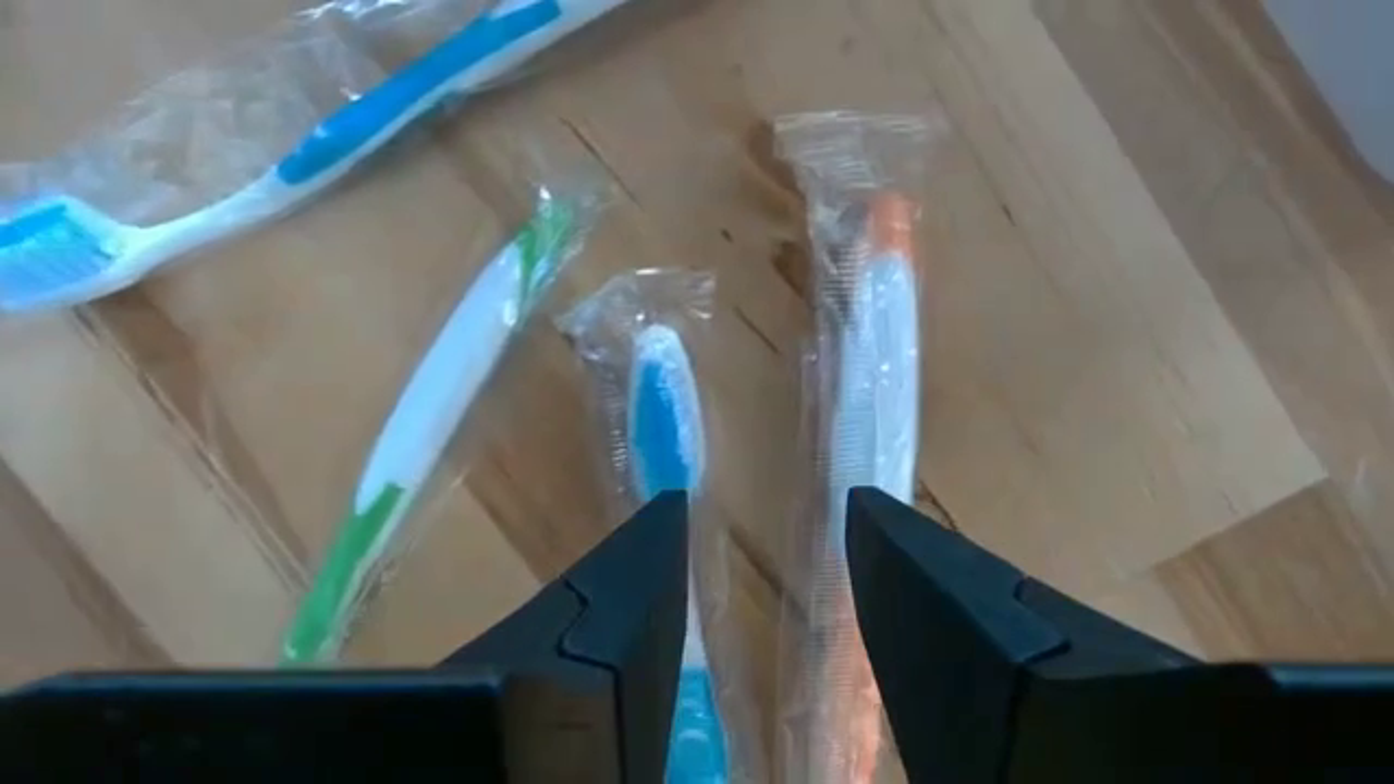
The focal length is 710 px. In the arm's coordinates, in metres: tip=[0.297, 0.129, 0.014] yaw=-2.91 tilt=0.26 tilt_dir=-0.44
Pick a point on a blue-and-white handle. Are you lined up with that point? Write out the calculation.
Blue-and-white handle: at (661, 425)
Where the gripper would land: (794, 467)
Gap right in the picture ≈ -0.024 m
Gap up in the picture ≈ 0.009 m
Picture right, in the arm's axes = (cos(yaw), sin(yaw)) = (cos(-2.91), sin(-2.91)) = (-0.973, -0.230)
Picture up, in the arm's axes = (-sin(yaw), cos(yaw)) = (0.230, -0.973)
Move = gap right * picture right + gap up * picture up = -0.024 * (-0.973, -0.230) + 0.009 * (0.230, -0.973) = (0.025, -0.003) m
New position = tip + move = (0.297, 0.129) + (0.025, -0.003) = (0.322, 0.126) m
Length of the move = sqrt(0.025^2 + (-0.003)^2) = 0.025 m
Lined up (within 0.02 m)? 0.025 >= 0.02, so no
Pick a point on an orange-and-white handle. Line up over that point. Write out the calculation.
Orange-and-white handle: at (865, 327)
Where the gripper would land: (794, 467)
Gap right in the picture ≈ 0.012 m
Gap up in the picture ≈ 0.027 m
Picture right, in the arm's axes = (cos(yaw), sin(yaw)) = (cos(-2.91), sin(-2.91)) = (-0.973, -0.230)
Picture up, in the arm's axes = (-sin(yaw), cos(yaw)) = (0.230, -0.973)
Move = gap right * picture right + gap up * picture up = 0.012 * (-0.973, -0.230) + 0.027 * (0.230, -0.973) = (-0.005, -0.029) m
New position = tip + move = (0.297, 0.129) + (-0.005, -0.029) = (0.292, 0.100) m
Length of the move = sqrt((-0.005)^2 + (-0.029)^2) = 0.029 m
Lined up already (within 0.02 m)? 0.029 >= 0.02, so no
